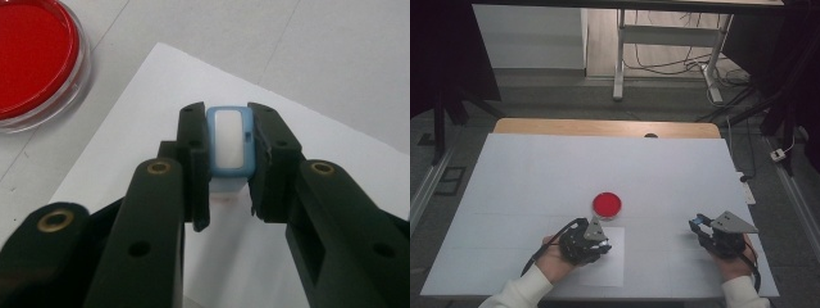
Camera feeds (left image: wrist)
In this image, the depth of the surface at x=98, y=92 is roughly 147mm.
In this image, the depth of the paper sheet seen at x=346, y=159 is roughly 132mm.
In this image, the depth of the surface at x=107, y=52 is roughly 155mm.
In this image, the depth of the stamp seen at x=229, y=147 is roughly 100mm.
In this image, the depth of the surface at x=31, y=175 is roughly 135mm.
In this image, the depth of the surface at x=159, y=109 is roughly 143mm.
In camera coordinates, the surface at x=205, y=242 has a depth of 123mm.
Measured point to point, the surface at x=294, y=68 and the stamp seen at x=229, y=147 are 75mm apart.
